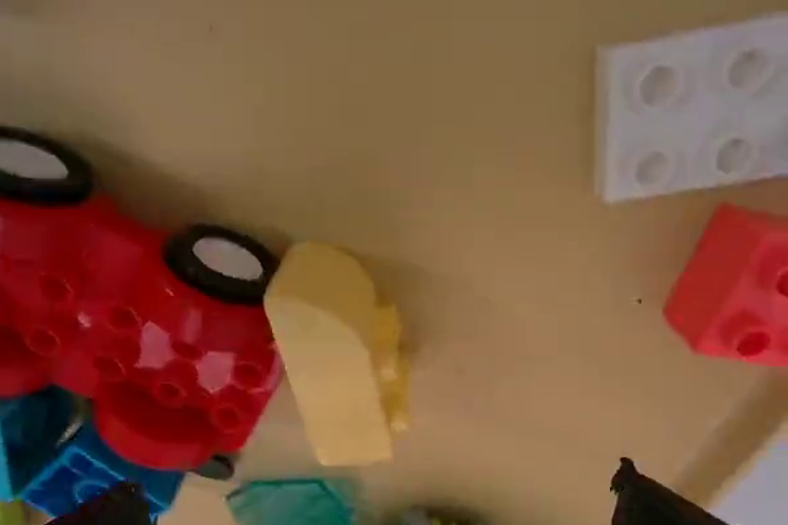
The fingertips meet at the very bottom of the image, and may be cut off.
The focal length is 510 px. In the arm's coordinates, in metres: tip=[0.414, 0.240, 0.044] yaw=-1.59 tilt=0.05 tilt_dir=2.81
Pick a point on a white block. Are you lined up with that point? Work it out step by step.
White block: at (695, 105)
Spot straight below the gripper: (384, 405)
Gap right in the image ≈ 0.066 m
Gap up in the image ≈ 0.063 m
Image right, in the arm's axes = (cos(yaw), sin(yaw)) = (cos(-1.59), sin(-1.59)) = (-0.019, -1.000)
Image up, in the arm's axes = (-sin(yaw), cos(yaw)) = (1.000, -0.019)
Move = gap right × image right + gap up × image up = 0.066 × (-0.019, -1.000) + 0.063 × (1.000, -0.019) = (0.062, -0.067) m
Target = tip + move = (0.414, 0.240) + (0.062, -0.067) = (0.476, 0.173) m
Length of the move = √(0.062² + (-0.067)²) = 0.091 m
Lined up (within 0.02 m)? 0.091 ≥ 0.02, so no
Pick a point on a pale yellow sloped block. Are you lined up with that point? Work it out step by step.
Pale yellow sloped block: at (330, 360)
Spot straight below the gripper: (384, 405)
Gap right in the image ≈ -0.012 m
Gap up in the image ≈ 0.012 m
Image right, in the arm's axes = (cos(yaw), sin(yaw)) = (cos(-1.59), sin(-1.59)) = (-0.019, -1.000)
Image up, in the arm's axes = (-sin(yaw), cos(yaw)) = (1.000, -0.019)
Move = gap right × image right + gap up × image up = -0.012 × (-0.019, -1.000) + 0.012 × (1.000, -0.019) = (0.012, 0.012) m
Target = tip + move = (0.414, 0.240) + (0.012, 0.012) = (0.426, 0.252) m
Length of the move = √(0.012² + 0.012²) = 0.017 m
Lined up (within 0.02 m)? 0.017 < 0.02, so yes
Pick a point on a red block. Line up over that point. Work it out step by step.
Red block: at (737, 287)
Spot straight below the gripper: (384, 405)
Gap right in the image ≈ 0.081 m
Gap up in the image ≈ 0.026 m
Image right, in the arm's axes = (cos(yaw), sin(yaw)) = (cos(-1.59), sin(-1.59)) = (-0.019, -1.000)
Image up, in the arm's axes = (-sin(yaw), cos(yaw)) = (1.000, -0.019)
Move = gap right × image right + gap up × image up = 0.081 × (-0.019, -1.000) + 0.026 × (1.000, -0.019) = (0.024, -0.081) m
Target = tip + move = (0.414, 0.240) + (0.024, -0.081) = (0.438, 0.159) m
Length of the move = √(0.024² + (-0.081)²) = 0.084 m
Lined up to begin with (within 0.02 m)? 0.084 ≥ 0.02, so no
